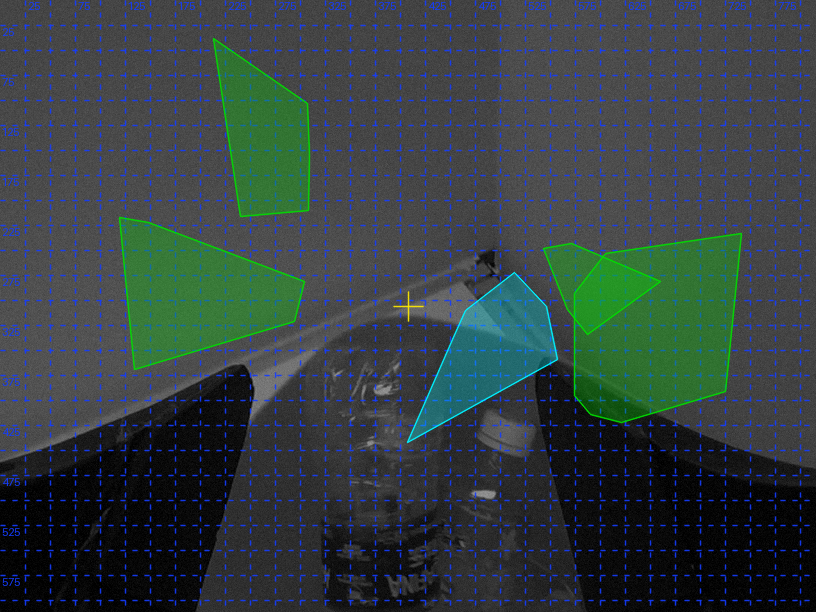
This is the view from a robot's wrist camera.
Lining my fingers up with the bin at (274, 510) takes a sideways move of 0.063 metres to the left.
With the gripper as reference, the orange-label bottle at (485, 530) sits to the right.
